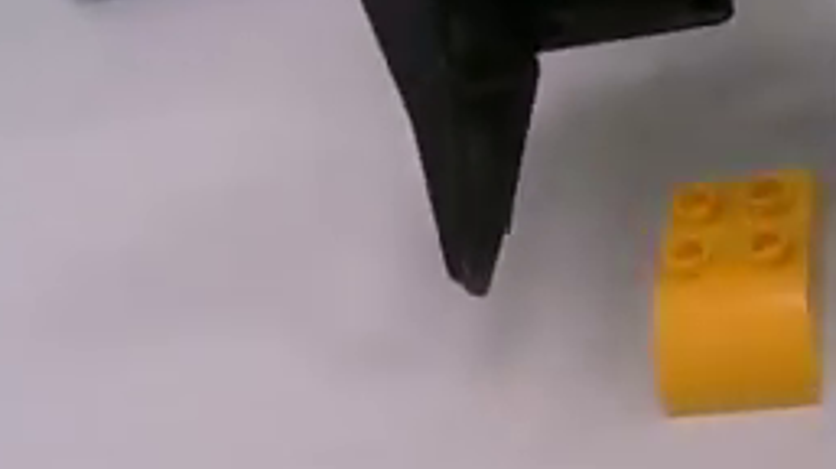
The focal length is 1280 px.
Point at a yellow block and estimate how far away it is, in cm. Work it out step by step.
Pixel: (733, 307)
Edges: (656, 294), (815, 289)
Apparent span = √((815 - 656)² + (294 - 289)²) = 159 px
Physical span ≈ 3.2 cm
Distance = focal length × physical span / apparent span = 1280 × 3.2 / 159 = 25.8 cm
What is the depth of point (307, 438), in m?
0.291
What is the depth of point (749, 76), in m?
0.335
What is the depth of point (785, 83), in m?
0.328
